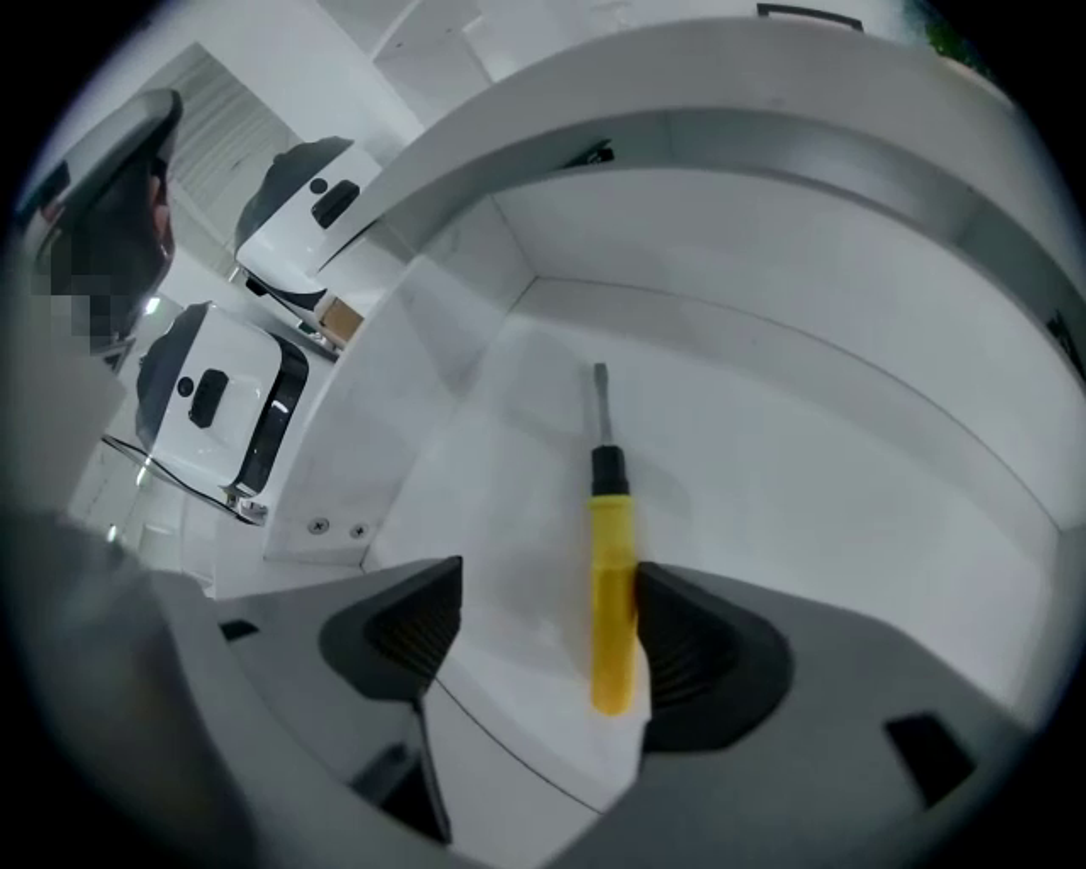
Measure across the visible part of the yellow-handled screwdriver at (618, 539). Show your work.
Real size ≈ 1.8 cm
Edge pixels: (591, 539), (634, 539)
Apparent size = 634 - 591 = 43 px
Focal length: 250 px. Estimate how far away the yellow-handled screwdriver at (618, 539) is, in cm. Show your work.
Distance from the camera = focal length * real size / apparent size = 250 * 1.8 / 43 = 10.5 cm
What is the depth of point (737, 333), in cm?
11.8
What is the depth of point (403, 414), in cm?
16.0
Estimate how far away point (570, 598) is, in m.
0.112
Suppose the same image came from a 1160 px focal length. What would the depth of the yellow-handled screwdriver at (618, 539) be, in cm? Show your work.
Distance from the camera = focal length * real size / apparent size = 1160 * 1.8 / 43 = 48.6 cm
